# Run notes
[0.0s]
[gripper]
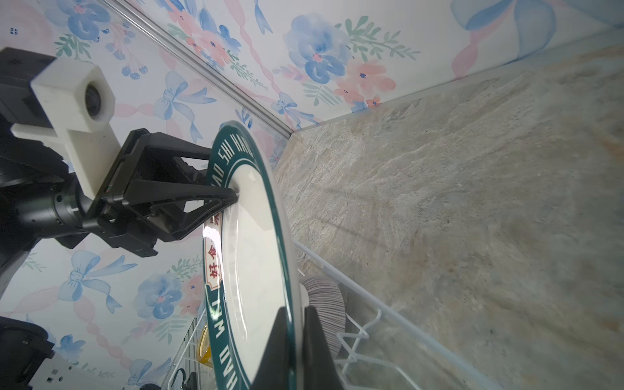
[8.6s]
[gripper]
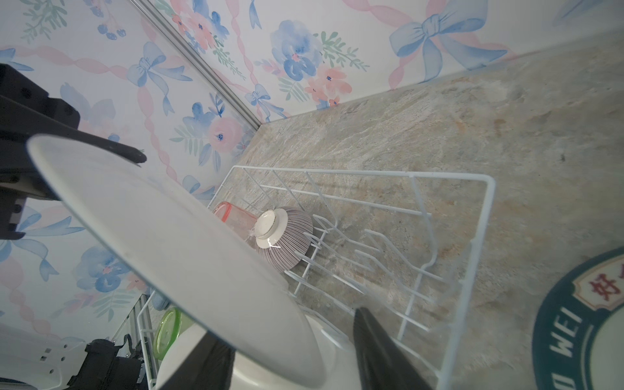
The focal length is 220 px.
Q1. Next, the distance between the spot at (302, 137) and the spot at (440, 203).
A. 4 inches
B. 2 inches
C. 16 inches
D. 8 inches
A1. C

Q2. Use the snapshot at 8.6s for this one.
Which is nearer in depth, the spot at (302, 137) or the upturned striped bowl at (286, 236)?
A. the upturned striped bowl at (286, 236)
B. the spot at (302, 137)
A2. A

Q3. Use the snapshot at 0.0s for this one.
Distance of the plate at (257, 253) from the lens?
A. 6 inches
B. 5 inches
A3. A

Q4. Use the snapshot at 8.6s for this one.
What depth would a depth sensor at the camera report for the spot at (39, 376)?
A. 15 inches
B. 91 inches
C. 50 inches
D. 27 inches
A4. A

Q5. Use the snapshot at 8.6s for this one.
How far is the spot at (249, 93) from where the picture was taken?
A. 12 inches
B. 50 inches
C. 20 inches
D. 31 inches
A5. D

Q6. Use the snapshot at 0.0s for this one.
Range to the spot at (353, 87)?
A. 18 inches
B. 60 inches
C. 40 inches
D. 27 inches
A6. A

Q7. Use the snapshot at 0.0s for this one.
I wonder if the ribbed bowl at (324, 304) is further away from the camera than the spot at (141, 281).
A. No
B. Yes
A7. A

